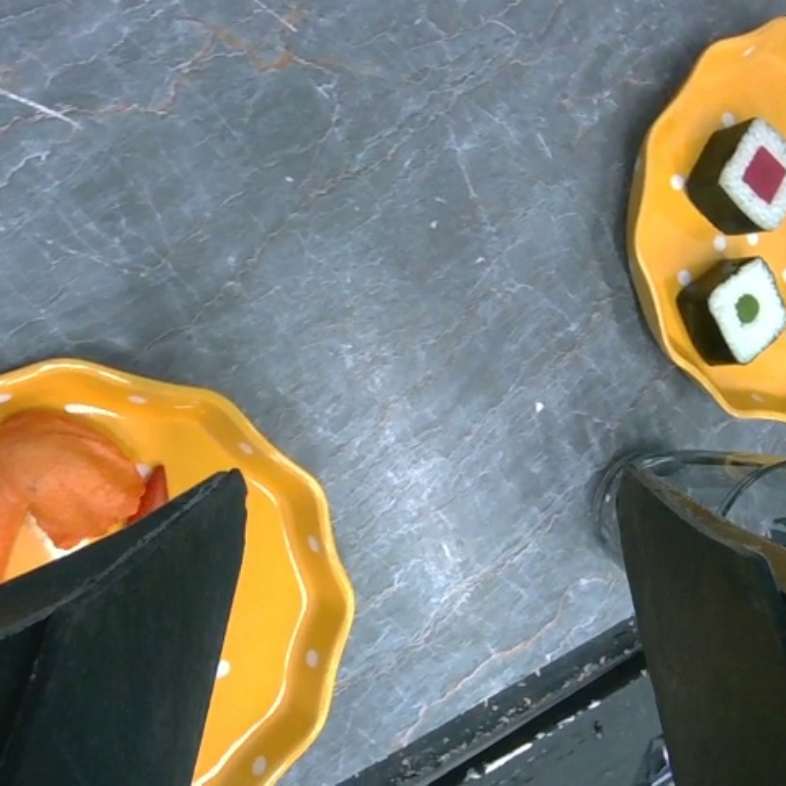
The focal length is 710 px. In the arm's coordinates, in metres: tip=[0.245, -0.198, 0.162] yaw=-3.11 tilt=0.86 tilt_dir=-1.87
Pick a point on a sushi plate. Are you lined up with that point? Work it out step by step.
Sushi plate: at (785, 74)
Where the gripper would land if lowered straight down: (303, 417)
Gap right in the image ≈ 0.241 m
Gap up in the image ≈ 0.165 m
Image right, in the arm's axes = (cos(yaw), sin(yaw)) = (cos(-3.11), sin(-3.11)) = (-1.000, -0.032)
Image up, in the arm's axes = (-sin(yaw), cos(yaw)) = (0.032, -1.000)
Move = gap right × image right + gap up × image up = 0.241 × (-1.000, -0.032) + 0.165 × (0.032, -1.000) = (-0.236, -0.173) m
Target = tip + move = (0.245, -0.198) + (-0.236, -0.173) = (0.009, -0.371) m
Distance to move = √((-0.236)² + (-0.173)²) = 0.293 m
Lined up (within 0.02 m)? 0.293 ≥ 0.02, so no
